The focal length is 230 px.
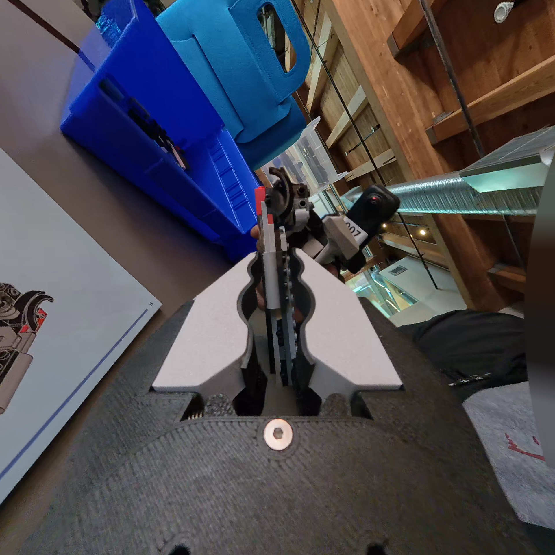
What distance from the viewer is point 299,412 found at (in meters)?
0.304

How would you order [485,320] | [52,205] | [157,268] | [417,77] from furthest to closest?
[417,77] → [485,320] → [157,268] → [52,205]

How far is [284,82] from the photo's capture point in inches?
18.96

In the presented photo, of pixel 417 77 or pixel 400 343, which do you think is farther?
pixel 417 77

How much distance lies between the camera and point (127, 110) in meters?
0.333

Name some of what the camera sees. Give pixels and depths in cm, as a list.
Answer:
- teal felt bag [240, 75]: 47.6 cm
- instruction booklet [59, 300]: 11.6 cm
- blue parts bin [135, 105]: 36.7 cm
- partly built lego model [271, 237]: 13.1 cm

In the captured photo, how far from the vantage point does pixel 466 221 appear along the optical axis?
11.853 ft

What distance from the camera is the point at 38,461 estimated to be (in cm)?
8.3

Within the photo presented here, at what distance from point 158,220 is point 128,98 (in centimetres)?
26.8

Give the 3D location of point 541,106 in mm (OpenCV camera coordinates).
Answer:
(2463, -1592, 2172)

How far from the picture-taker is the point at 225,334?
0.079m

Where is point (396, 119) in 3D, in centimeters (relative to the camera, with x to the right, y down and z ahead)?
(167.3, -222.0, 326.7)

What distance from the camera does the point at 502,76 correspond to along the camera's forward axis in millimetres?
2329

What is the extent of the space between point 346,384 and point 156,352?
5.8 cm

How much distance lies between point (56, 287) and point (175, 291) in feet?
0.306

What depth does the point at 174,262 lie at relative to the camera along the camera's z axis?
23.3cm

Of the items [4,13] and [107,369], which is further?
[4,13]

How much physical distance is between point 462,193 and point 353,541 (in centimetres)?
306.8
